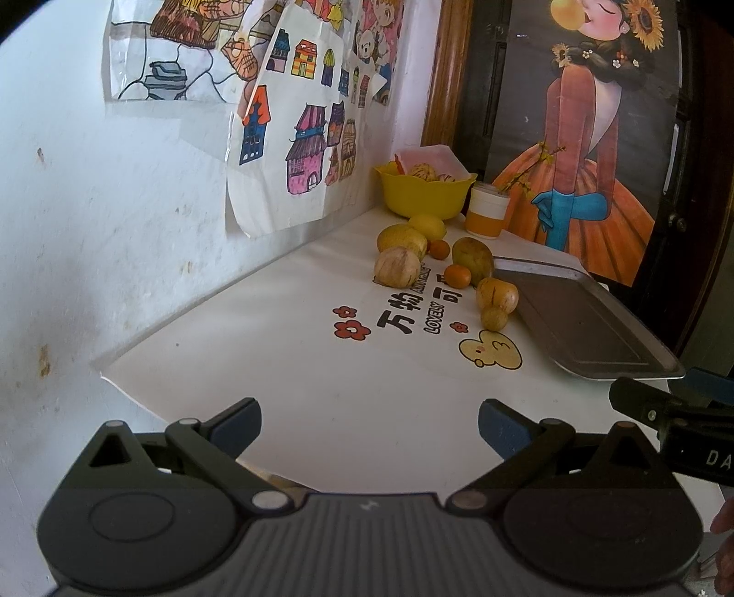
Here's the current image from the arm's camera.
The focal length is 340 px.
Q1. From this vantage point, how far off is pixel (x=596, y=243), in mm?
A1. 857 mm

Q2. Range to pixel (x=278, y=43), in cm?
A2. 23.7 cm

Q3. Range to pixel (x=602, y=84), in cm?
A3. 62.9 cm

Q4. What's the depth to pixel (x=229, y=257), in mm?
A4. 305 mm

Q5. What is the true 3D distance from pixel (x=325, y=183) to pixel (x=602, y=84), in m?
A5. 0.915 m

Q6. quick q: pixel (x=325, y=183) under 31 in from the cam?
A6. yes

